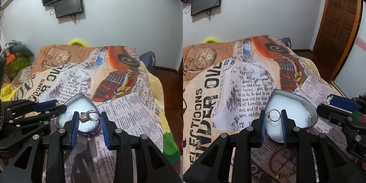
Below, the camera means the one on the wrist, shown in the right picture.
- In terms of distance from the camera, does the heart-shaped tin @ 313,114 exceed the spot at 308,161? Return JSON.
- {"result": true}
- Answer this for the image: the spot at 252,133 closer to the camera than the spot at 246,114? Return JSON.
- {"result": true}
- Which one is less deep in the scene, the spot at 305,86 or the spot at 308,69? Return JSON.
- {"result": "spot at 305,86"}
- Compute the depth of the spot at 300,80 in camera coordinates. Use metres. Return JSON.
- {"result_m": 0.246}
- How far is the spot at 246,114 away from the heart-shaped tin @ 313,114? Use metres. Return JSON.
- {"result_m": 0.129}
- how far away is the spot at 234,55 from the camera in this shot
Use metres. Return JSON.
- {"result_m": 0.414}
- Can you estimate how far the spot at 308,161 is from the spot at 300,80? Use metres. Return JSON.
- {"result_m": 0.226}
